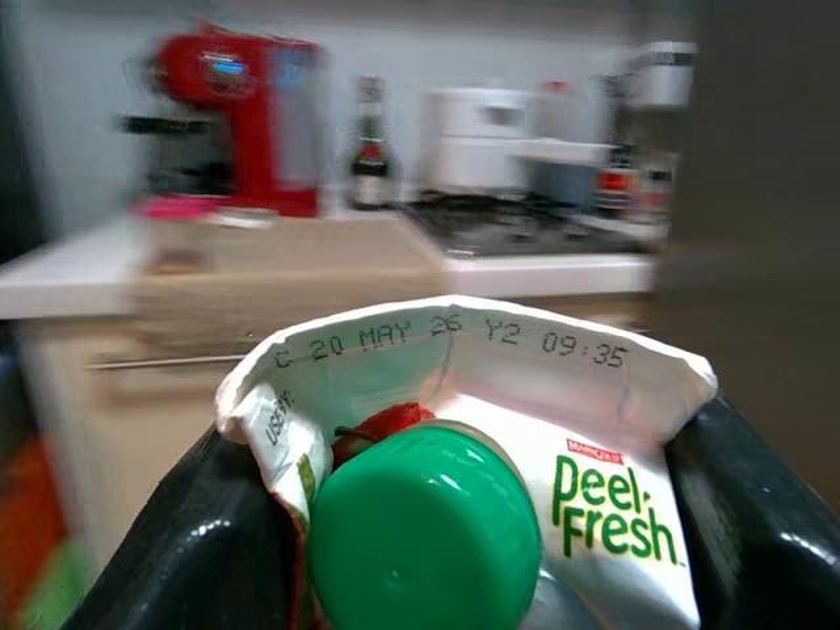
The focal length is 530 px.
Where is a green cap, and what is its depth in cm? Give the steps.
Location: (424, 541)
Opposite edges: (311, 527), (538, 527)
Size in the image = 538 - 311 = 227 px
Physical size ≈ 2.8 cm
Depth = focal length · physical size / size in the image = 530 · 2.8 / 227 = 6.5 cm
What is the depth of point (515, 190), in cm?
93.7
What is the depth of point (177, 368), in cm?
59.3
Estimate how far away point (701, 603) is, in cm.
6.4
